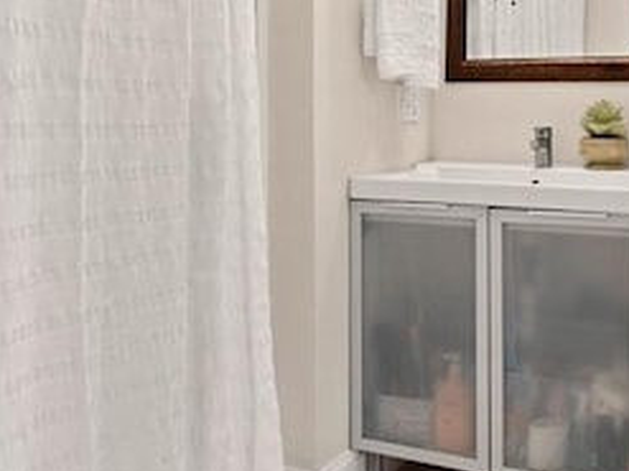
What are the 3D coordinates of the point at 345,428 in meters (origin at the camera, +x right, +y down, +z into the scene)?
(0.10, 0.53, 2.23)

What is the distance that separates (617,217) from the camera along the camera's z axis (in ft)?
5.83

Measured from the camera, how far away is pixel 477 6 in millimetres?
2399

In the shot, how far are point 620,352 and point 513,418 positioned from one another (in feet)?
1.10

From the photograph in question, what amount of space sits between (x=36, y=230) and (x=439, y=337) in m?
1.14

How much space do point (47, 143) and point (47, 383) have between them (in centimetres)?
39

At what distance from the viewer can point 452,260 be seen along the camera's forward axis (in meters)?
2.05

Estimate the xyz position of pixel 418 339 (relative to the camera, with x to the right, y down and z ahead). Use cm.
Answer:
(30, 28, 214)

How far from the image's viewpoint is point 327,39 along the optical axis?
202 centimetres

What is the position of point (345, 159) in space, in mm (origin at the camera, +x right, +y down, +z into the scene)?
(95, -219, 2143)

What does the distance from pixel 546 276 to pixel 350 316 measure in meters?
0.58

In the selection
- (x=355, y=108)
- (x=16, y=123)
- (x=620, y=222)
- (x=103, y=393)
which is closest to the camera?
(x=16, y=123)

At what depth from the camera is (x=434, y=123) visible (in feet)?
8.33

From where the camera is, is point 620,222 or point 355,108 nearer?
point 620,222

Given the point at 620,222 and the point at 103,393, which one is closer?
the point at 103,393

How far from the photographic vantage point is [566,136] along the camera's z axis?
230cm

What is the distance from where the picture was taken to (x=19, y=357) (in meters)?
1.32

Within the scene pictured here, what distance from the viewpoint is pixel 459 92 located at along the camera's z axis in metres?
2.48

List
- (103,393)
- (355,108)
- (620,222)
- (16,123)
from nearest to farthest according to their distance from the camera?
(16,123) → (103,393) → (620,222) → (355,108)

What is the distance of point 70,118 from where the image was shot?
1355mm

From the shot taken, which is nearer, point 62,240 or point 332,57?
point 62,240

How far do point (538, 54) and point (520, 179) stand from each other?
1.38ft

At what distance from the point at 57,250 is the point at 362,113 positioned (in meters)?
1.07
